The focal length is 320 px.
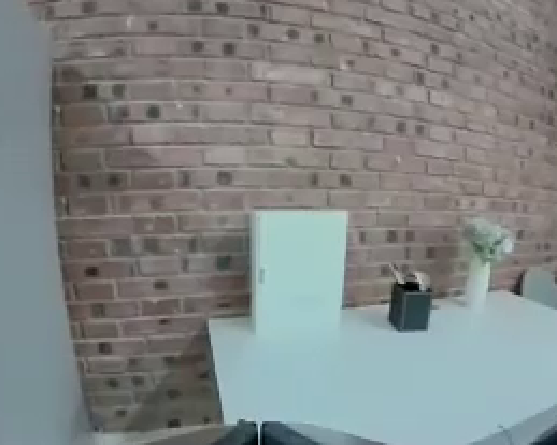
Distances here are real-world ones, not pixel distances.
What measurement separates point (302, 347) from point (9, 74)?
80.7cm

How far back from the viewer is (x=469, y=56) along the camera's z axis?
107.6cm

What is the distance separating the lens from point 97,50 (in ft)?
2.340

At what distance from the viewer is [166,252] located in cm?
82.2

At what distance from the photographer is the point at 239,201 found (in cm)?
87.2

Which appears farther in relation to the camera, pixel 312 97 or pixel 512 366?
pixel 312 97

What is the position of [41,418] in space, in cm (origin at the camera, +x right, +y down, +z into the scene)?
(-43.2, 35.0, 43.6)

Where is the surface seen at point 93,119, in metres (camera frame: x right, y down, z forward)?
(-0.453, -0.269, 0.730)

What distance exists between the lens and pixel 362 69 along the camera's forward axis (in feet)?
3.099

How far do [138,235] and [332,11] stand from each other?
84.4 centimetres

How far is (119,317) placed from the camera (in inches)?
31.29

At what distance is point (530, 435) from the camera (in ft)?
1.616

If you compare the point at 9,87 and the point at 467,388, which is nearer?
the point at 9,87

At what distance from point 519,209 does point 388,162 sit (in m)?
0.736

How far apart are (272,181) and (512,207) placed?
3.453 feet

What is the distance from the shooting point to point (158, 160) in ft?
2.601

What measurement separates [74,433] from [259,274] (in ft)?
2.010

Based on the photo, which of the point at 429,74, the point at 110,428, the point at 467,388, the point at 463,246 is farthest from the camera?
the point at 463,246

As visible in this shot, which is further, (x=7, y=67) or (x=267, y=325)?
(x=267, y=325)

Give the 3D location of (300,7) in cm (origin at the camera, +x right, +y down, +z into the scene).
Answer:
(6.9, -61.7, 86.5)

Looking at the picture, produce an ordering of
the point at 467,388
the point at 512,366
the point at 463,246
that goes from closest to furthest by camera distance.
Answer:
the point at 467,388, the point at 512,366, the point at 463,246

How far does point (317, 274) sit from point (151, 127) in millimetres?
564

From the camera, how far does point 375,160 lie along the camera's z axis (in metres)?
0.990
